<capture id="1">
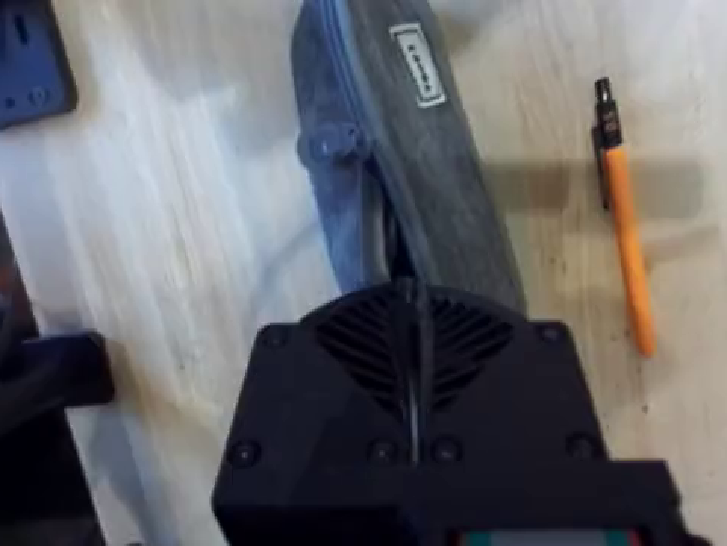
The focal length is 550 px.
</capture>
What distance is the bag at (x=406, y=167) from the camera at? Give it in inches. Around 8.3 inches.
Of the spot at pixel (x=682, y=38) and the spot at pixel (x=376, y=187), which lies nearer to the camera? The spot at pixel (x=376, y=187).
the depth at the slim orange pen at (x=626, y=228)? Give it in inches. Around 11.0 inches.
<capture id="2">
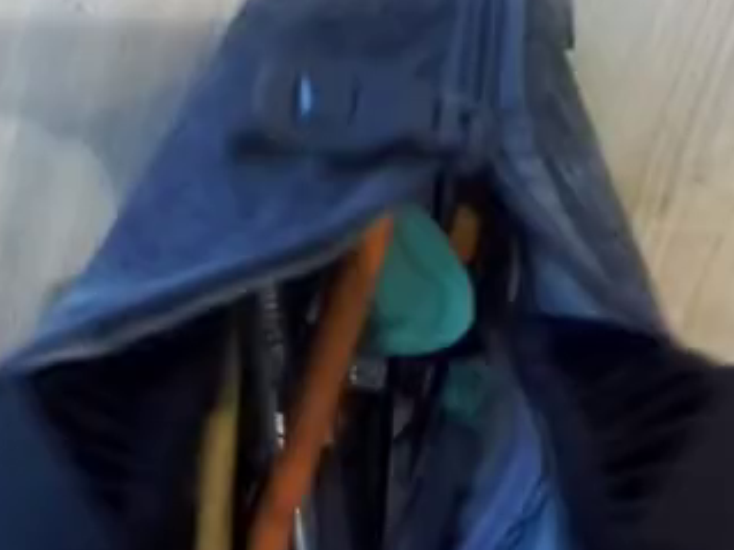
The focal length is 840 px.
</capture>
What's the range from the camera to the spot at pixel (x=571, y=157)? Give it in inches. Around 7.4 inches.
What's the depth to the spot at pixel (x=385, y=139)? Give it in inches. Around 7.3 inches.
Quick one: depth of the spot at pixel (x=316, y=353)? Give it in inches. Around 8.3 inches.
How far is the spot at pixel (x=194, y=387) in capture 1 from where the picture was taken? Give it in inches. Around 14.0 inches.
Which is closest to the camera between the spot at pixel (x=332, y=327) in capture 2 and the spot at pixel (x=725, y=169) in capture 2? The spot at pixel (x=332, y=327) in capture 2.
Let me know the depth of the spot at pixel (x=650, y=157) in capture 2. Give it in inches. Around 10.0 inches.
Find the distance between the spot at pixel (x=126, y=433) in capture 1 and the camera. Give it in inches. Around 14.6 inches.
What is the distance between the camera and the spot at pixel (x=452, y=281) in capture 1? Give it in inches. Around 8.6 inches.
